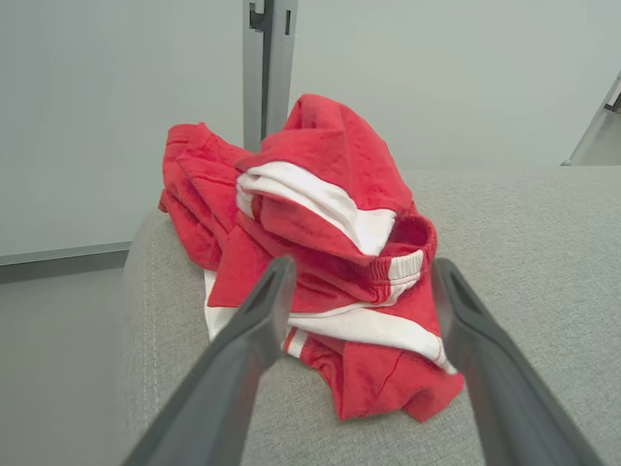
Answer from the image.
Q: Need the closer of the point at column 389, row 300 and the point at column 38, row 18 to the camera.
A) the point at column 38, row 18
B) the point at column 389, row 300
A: B)
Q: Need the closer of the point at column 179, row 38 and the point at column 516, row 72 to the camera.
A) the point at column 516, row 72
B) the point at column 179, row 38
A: B)
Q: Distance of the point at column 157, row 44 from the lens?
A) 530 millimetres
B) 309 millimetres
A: A)
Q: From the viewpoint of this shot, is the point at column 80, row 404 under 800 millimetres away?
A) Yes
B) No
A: A)
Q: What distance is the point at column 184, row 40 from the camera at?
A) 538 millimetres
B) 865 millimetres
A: A)
